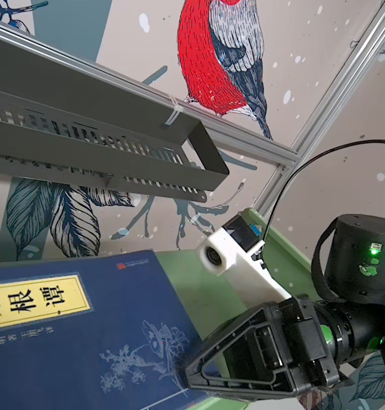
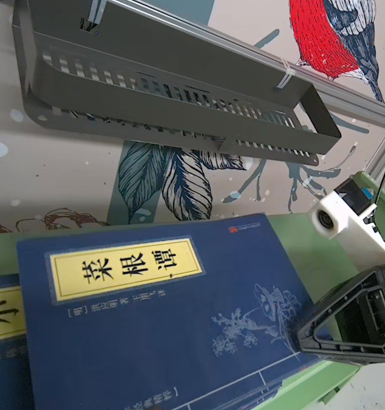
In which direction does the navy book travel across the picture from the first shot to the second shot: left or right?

right

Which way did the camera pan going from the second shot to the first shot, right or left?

right

